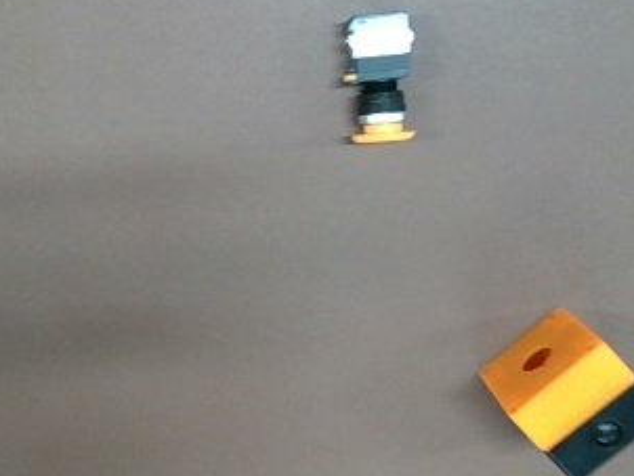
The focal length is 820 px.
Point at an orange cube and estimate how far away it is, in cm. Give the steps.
Pixel: (569, 388)
Edges: (523, 336), (616, 449)
Size in pixels = √((616 - 523)² + (449 - 336)²) = 146 px
True size ≈ 9.0 cm
Depth = focal length · true size / size in pixels = 820 · 9.0 / 146 = 50.5 cm
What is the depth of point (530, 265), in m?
0.541
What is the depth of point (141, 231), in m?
0.552
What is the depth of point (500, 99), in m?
0.514
